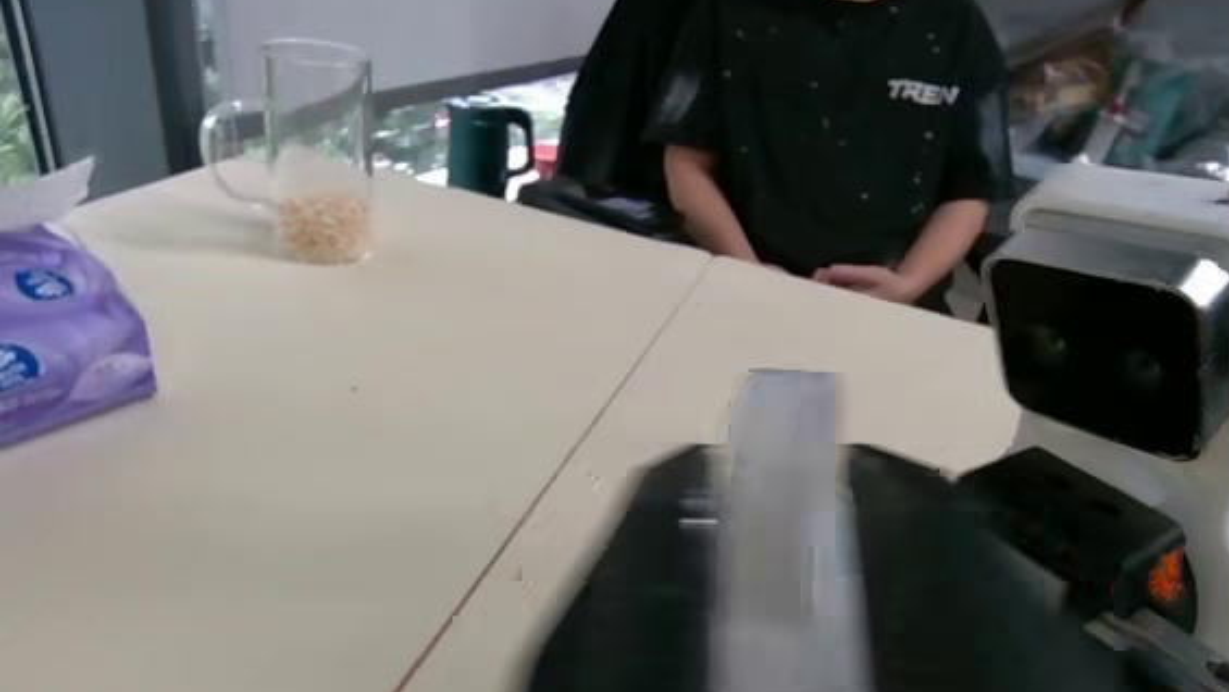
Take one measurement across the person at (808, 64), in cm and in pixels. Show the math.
Physical size ≈ 41.8 cm
Edges: (682, 29), (1007, 119)
Size in the image = √((1007 − 682)² + (119 − 29)²) = 337 px
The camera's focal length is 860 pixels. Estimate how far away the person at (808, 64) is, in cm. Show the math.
Depth = focal length × physical size ÷ size in the image = 860 × 41.8 ÷ 337 = 106.7 cm
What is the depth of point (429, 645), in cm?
28.5
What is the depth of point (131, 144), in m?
0.790
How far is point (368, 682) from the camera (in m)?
0.269
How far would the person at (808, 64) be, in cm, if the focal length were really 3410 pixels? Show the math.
Depth = focal length × physical size ÷ size in the image = 3410 × 41.8 ÷ 337 = 423.0 cm
